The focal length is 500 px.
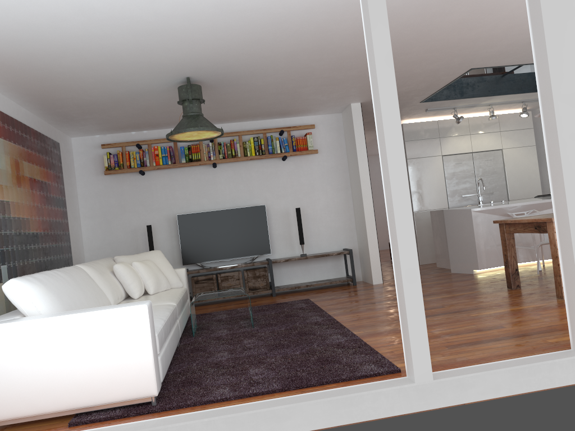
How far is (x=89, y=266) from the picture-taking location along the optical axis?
4416mm

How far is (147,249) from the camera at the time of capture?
697cm

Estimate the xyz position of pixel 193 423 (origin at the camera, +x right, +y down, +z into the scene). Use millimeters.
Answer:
(-420, 929, 2223)

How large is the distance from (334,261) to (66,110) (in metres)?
4.05

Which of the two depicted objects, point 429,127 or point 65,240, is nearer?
point 65,240

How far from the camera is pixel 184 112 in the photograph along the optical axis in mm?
4923

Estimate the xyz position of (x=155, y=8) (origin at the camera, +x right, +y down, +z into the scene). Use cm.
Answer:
(-89, -140, 335)

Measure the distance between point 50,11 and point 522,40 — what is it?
14.1 feet

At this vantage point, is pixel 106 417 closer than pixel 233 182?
Yes

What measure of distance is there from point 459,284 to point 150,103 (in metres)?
4.19

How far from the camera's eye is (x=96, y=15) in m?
3.36

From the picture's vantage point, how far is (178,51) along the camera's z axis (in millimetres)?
4173

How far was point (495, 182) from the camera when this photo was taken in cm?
872

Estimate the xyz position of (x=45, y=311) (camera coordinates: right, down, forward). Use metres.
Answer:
(-1.46, 0.58, 3.00)

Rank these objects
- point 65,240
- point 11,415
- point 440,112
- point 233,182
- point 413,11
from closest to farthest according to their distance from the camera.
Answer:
1. point 11,415
2. point 413,11
3. point 65,240
4. point 233,182
5. point 440,112

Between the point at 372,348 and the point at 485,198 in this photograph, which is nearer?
the point at 372,348

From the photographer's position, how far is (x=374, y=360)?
3.19 metres

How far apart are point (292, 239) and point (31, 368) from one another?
4.75 metres

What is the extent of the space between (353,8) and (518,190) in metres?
6.27

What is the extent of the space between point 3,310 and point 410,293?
11.7 ft

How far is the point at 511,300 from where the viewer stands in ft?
15.3

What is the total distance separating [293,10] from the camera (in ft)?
12.0

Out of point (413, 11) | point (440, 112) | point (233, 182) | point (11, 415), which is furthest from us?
point (440, 112)
